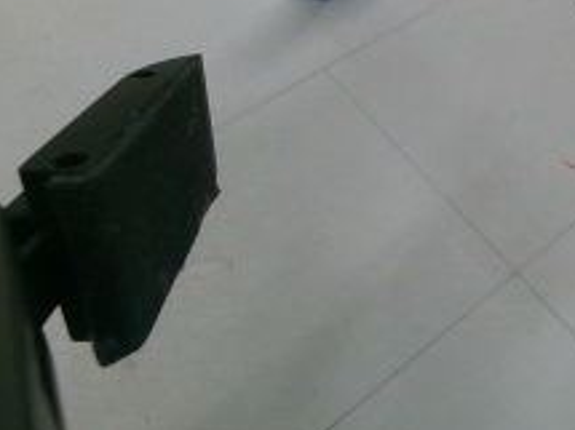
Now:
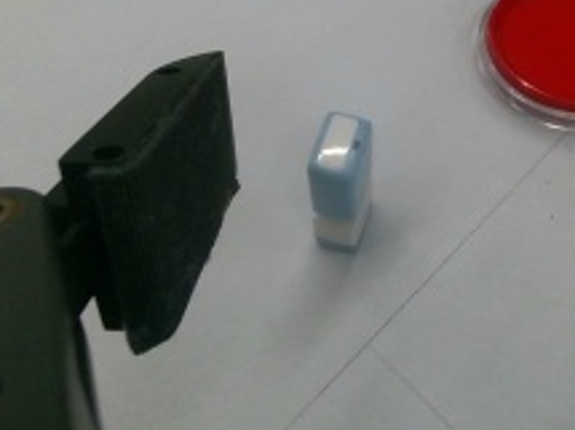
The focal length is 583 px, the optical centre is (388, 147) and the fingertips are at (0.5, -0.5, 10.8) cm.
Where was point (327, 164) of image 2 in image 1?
out of view
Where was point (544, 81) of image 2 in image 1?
out of view
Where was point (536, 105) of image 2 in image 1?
out of view
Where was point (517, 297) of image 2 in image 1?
[483, 53]
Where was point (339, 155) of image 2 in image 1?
out of view
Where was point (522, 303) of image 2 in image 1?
[487, 58]
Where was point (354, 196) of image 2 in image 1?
out of view
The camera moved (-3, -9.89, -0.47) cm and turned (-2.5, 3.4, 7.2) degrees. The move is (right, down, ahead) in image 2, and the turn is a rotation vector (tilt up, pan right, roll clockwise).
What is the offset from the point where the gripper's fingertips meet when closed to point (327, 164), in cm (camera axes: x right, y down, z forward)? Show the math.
In image 1: out of view, so can't triangulate
Depth ~ 16.9 cm
Right of the camera = (x - centre x) * depth / focal length = (327 - 388) * 16.9 / 583 = -1.8 cm
Down from the camera = (y - centre y) * depth / focal length = (164 - 147) * 16.9 / 583 = 0.5 cm
Offset = (right, down, depth) - fingertips = (-1.8, 0.5, 16.9) - (0.5, -0.5, 10.8) = (-2.3, 1.0, 6.1) cm
Between the fingers? no
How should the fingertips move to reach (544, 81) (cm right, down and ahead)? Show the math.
In image 1: out of view, so can't triangulate
Depth ~ 24.1 cm
Right of the camera = (x - centre x) * depth / focal length = (544 - 388) * 24.1 / 583 = 6.4 cm
Down from the camera = (y - centre y) * depth / focal length = (81 - 147) * 24.1 / 583 = -2.7 cm
Offset = (right, down, depth) - fingertips = (6.4, -2.7, 24.1) - (0.5, -0.5, 10.8) = (5.9, -2.2, 13.3) cm
Between the fingers? no
